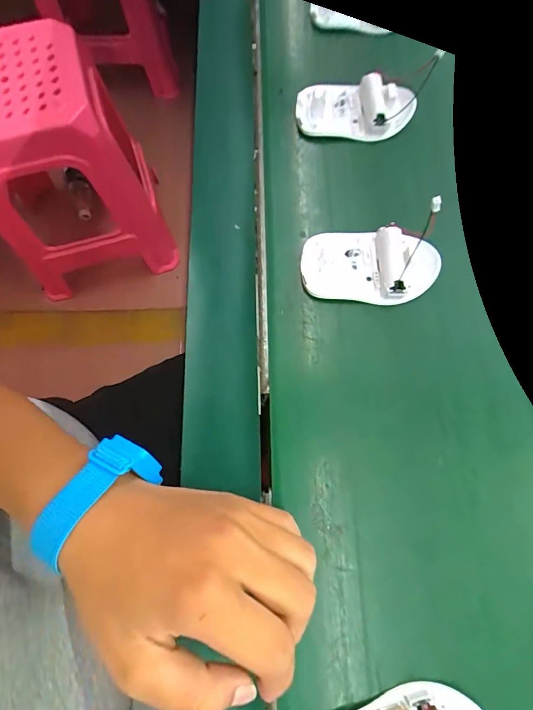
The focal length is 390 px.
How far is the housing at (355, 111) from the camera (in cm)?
32.9
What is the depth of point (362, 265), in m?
0.271
